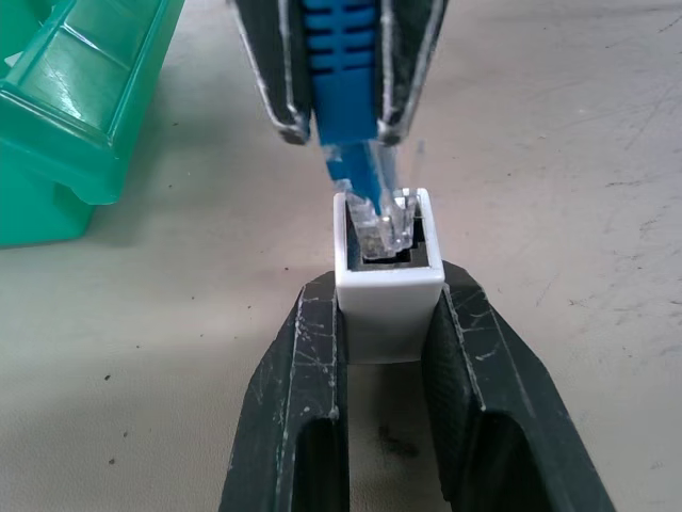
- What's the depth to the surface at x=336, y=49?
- Somewhere near 2.2 inches.
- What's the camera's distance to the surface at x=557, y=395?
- I'd say 2.4 inches.
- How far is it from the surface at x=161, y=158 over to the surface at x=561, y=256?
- roughly 5.0 inches
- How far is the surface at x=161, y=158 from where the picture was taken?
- I'd estimate 5.6 inches.
